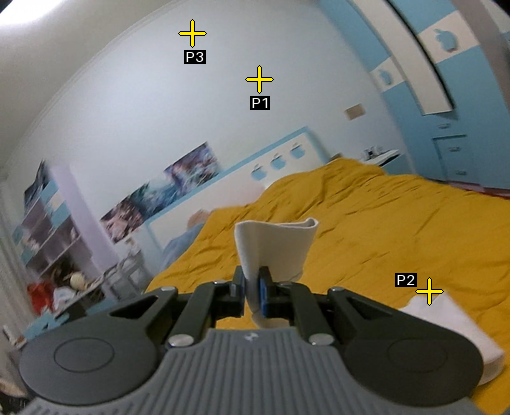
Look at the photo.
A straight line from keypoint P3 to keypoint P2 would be seven feet long.
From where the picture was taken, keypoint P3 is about five feet away.
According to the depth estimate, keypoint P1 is five feet from the camera.
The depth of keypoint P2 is one foot.
